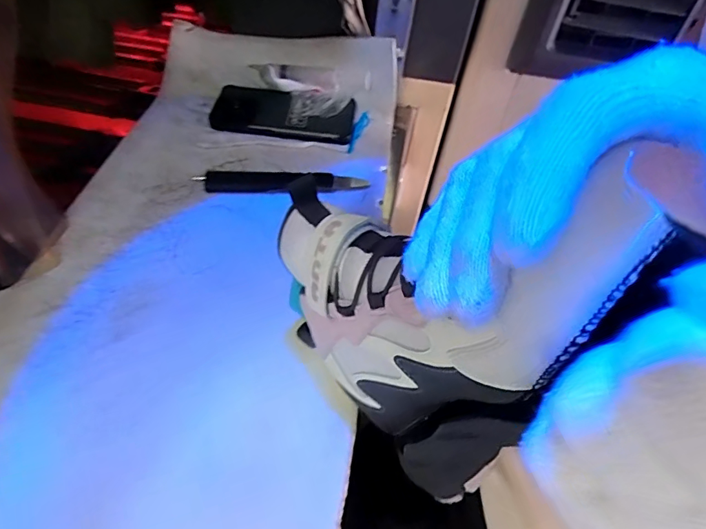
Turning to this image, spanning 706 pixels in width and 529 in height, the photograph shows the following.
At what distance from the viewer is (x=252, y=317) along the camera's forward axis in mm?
384

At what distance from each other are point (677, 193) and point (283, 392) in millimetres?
280

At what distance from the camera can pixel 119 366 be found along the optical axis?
0.342 meters

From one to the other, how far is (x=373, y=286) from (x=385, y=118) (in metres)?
0.404

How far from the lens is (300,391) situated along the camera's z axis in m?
0.348

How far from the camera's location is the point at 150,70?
27.93 inches

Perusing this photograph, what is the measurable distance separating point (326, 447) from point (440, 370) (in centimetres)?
16.1

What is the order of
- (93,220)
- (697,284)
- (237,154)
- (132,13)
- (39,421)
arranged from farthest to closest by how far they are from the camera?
(132,13) > (237,154) > (93,220) > (39,421) > (697,284)

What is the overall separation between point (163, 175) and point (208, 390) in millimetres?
250

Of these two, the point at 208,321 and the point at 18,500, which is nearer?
the point at 18,500

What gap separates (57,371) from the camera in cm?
33.3

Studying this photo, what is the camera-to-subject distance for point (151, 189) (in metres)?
0.470

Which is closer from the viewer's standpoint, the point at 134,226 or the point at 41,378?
the point at 41,378

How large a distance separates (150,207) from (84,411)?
0.207 meters

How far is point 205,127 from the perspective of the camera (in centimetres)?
53.4

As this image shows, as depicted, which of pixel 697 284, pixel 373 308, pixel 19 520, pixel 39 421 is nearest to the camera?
pixel 697 284

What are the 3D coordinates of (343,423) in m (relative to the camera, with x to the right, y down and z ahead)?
(-0.007, 0.113, 0.336)

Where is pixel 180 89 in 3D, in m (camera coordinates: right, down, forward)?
(-0.215, -0.218, 0.576)

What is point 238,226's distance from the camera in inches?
17.73

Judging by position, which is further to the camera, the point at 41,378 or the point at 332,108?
the point at 332,108

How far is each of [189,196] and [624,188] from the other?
1.364ft

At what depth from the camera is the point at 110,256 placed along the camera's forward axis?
1.332 feet

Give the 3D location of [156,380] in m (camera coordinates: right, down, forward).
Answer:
(-0.145, 0.085, 0.340)
